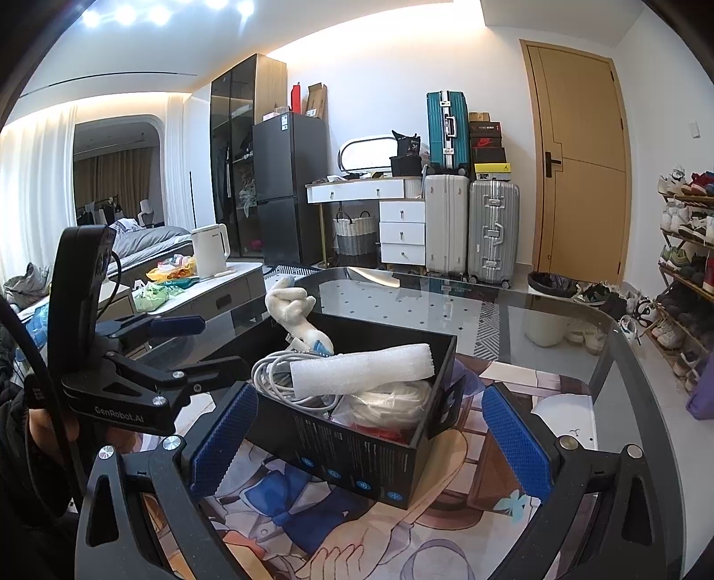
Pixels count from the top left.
Between the white kettle at 209,250 and the surface at 472,98, the one more in the foreground is the white kettle at 209,250.
Measured from the camera, the plush at 290,308 is 9.3 in away.
The photo places the surface at 390,130 at a depth of 79.8 in.
